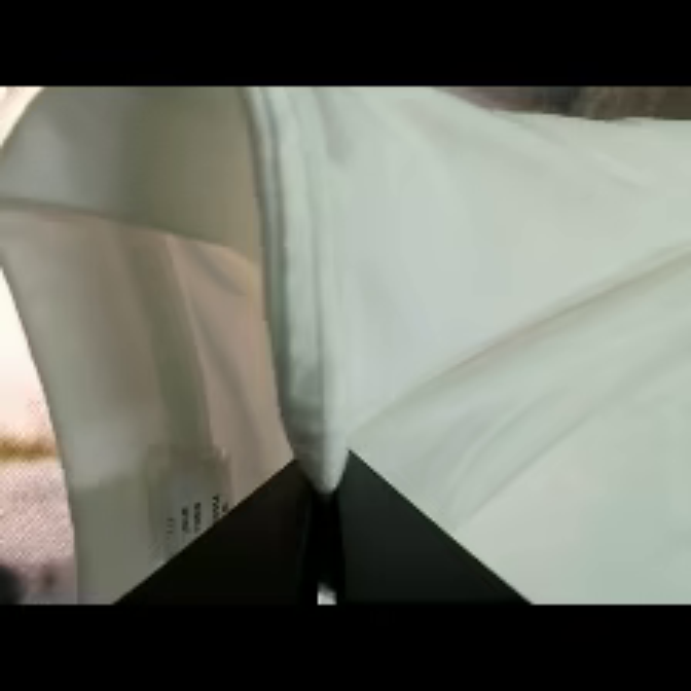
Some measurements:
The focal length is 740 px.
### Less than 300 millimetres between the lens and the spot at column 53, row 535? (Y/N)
Y

